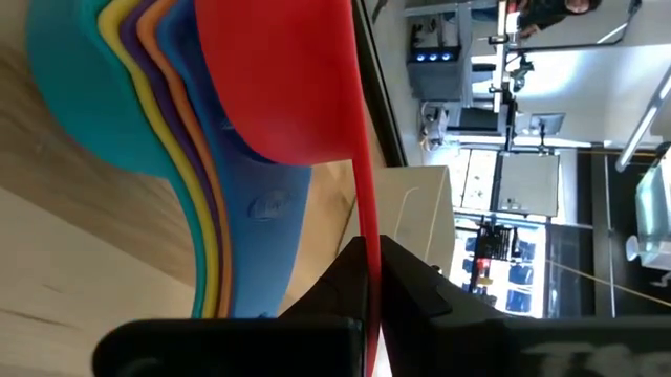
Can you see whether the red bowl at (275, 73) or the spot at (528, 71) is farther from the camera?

the spot at (528, 71)

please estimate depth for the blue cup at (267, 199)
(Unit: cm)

11.8 cm

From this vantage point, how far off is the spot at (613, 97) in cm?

294.2 cm

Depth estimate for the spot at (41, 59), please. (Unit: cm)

10.5 cm

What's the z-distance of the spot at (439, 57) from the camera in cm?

262.8 cm

